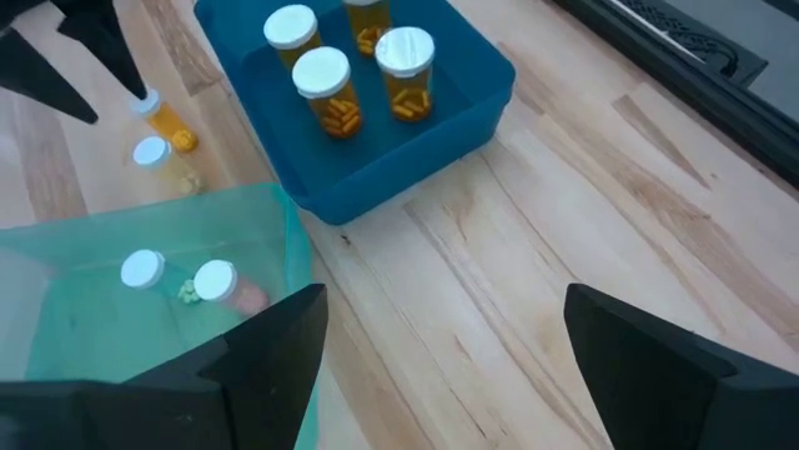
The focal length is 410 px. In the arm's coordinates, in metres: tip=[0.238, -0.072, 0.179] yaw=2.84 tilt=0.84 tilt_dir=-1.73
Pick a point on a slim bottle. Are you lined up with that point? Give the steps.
Slim bottle: at (156, 158)
Spot straight below the gripper: (463, 381)
Error right in the picture ≈ -0.222 m
Error up in the picture ≈ 0.156 m
Picture right, in the arm's axes = (cos(yaw), sin(yaw)) = (cos(2.84), sin(2.84)) = (-0.955, 0.297)
Picture up, in the arm's axes = (-sin(yaw), cos(yaw)) = (-0.297, -0.955)
Move = error right * picture right + error up * picture up = -0.222 * (-0.955, 0.297) + 0.156 * (-0.297, -0.955) = (0.166, -0.215) m
Goal = tip + move = (0.238, -0.072) + (0.166, -0.215) = (0.404, -0.287) m
Distance to move = sqrt(0.166^2 + (-0.215)^2) = 0.272 m
Lined up (within 0.02 m)? 0.272 >= 0.02, so no
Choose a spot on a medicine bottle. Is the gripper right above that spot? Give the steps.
Medicine bottle: at (320, 74)
Spot straight below the gripper: (463, 381)
Error right in the picture ≈ -0.094 m
Error up in the picture ≈ 0.215 m
Picture right, in the arm's axes = (cos(yaw), sin(yaw)) = (cos(2.84), sin(2.84)) = (-0.955, 0.297)
Picture up, in the arm's axes = (-sin(yaw), cos(yaw)) = (-0.297, -0.955)
Move = error right * picture right + error up * picture up = -0.094 * (-0.955, 0.297) + 0.215 * (-0.297, -0.955) = (0.026, -0.233) m
Goal = tip + move = (0.238, -0.072) + (0.026, -0.233) = (0.264, -0.305) m
Distance to move = sqrt(0.026^2 + (-0.233)^2) = 0.234 m
Lined up (within 0.02 m)? 0.234 >= 0.02, so no
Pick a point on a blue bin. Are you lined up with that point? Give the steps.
Blue bin: at (470, 83)
Spot straight below the gripper: (463, 381)
Error right in the picture ≈ 0.022 m
Error up in the picture ≈ 0.240 m
Picture right, in the arm's axes = (cos(yaw), sin(yaw)) = (cos(2.84), sin(2.84)) = (-0.955, 0.297)
Picture up, in the arm's axes = (-sin(yaw), cos(yaw)) = (-0.297, -0.955)
Move = error right * picture right + error up * picture up = 0.022 * (-0.955, 0.297) + 0.240 * (-0.297, -0.955) = (-0.092, -0.223) m
Goal = tip + move = (0.238, -0.072) + (-0.092, -0.223) = (0.146, -0.295) m
Distance to move = sqrt((-0.092)^2 + (-0.223)^2) = 0.241 m
Lined up (within 0.02 m)? 0.241 >= 0.02, so no
